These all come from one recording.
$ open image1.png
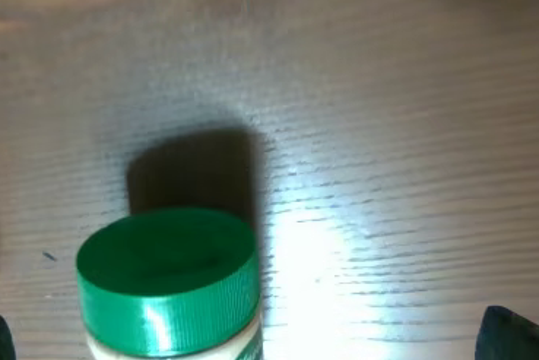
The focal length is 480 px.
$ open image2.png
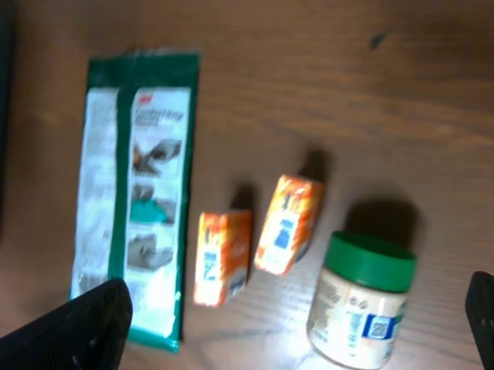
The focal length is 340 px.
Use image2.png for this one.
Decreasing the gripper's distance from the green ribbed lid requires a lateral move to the right.
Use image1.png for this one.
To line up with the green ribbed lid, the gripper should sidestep left.
